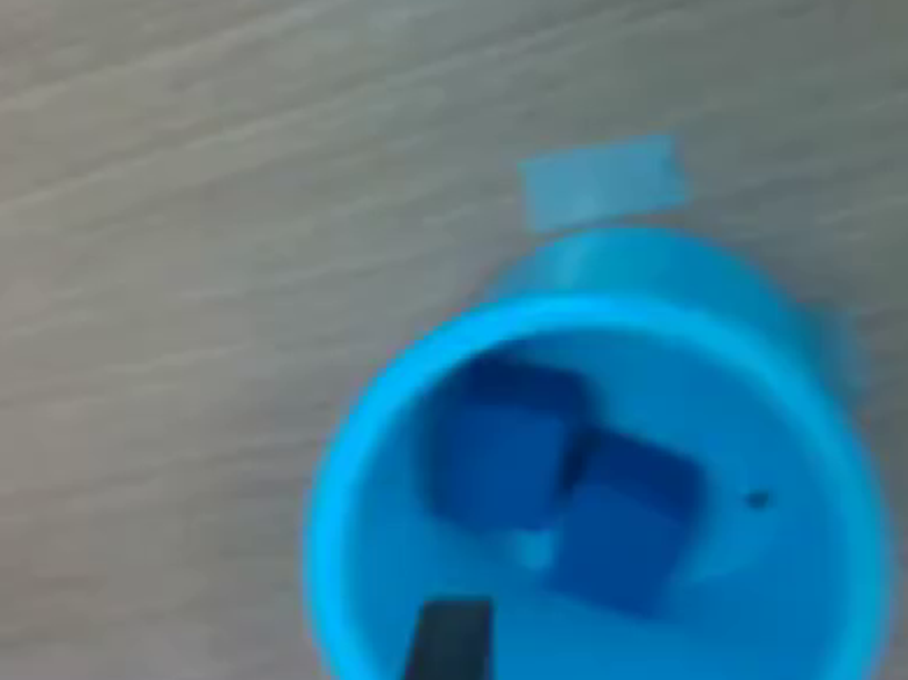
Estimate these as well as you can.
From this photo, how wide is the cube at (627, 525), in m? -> Probably around 0.026 metres.
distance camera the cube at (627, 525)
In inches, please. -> About 11.4 inches from the camera.
